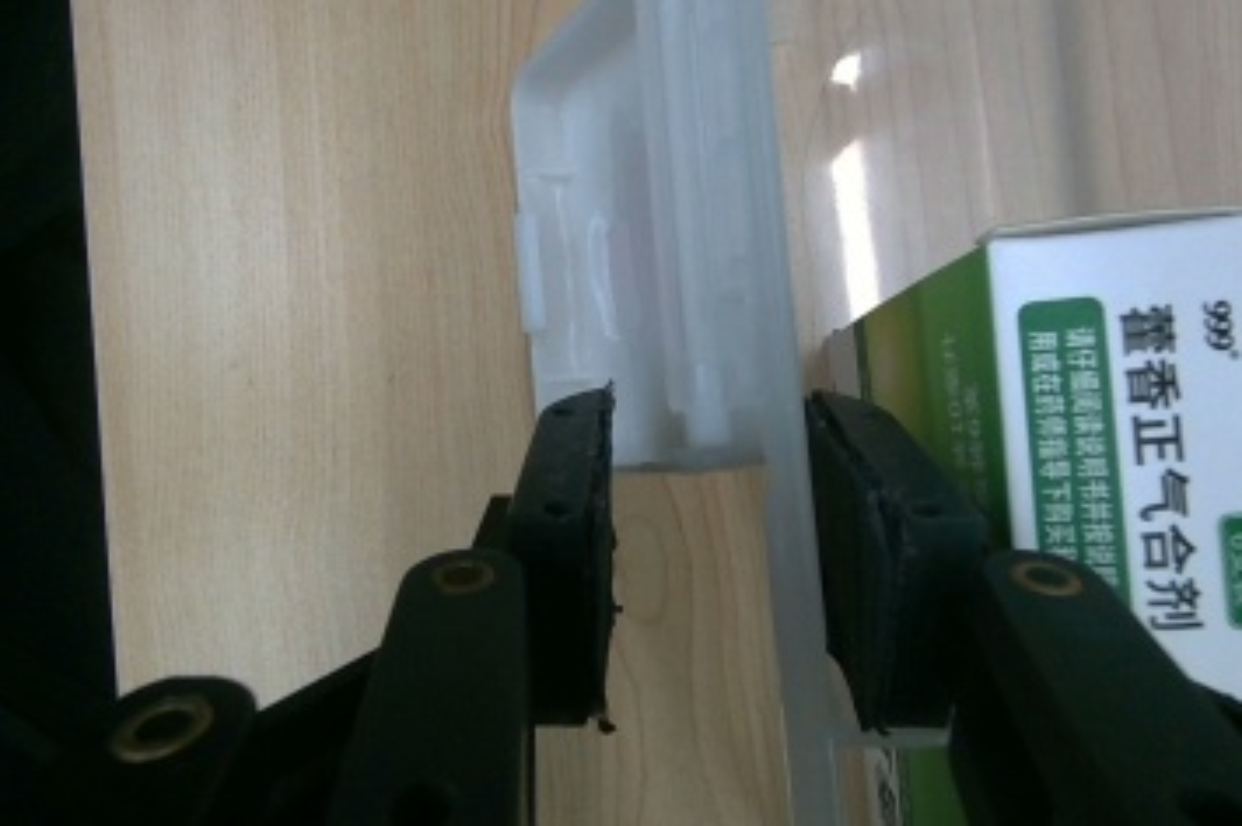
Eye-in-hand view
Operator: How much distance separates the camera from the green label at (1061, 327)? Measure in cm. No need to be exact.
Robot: 8 centimetres
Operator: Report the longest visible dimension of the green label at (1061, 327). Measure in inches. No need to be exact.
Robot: 1 inch
